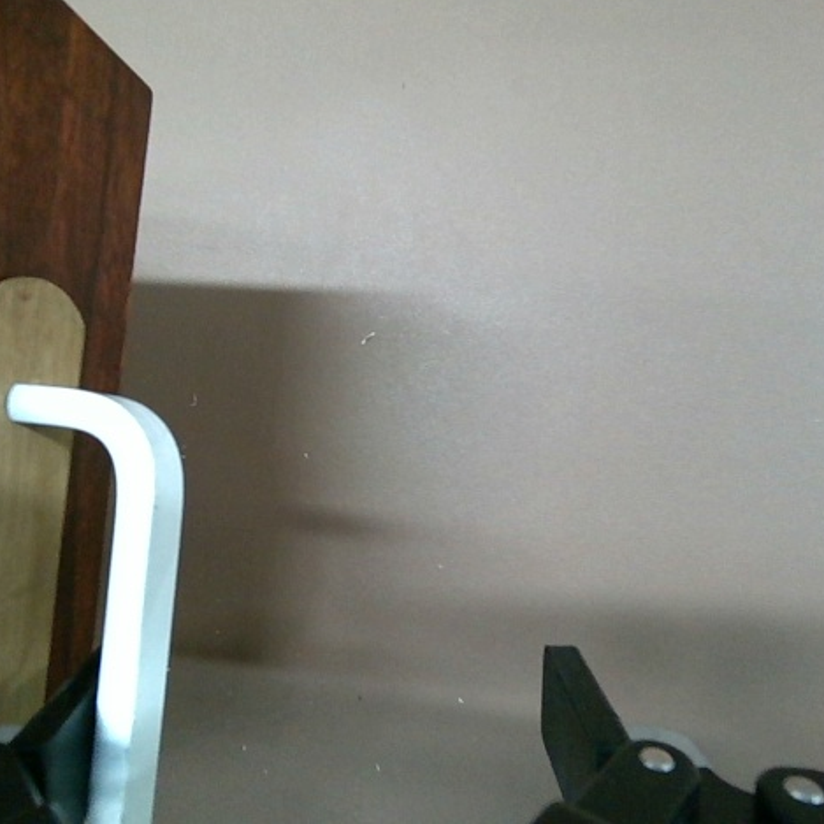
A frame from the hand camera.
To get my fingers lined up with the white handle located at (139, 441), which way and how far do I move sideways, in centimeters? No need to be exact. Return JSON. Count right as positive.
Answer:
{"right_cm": -3}
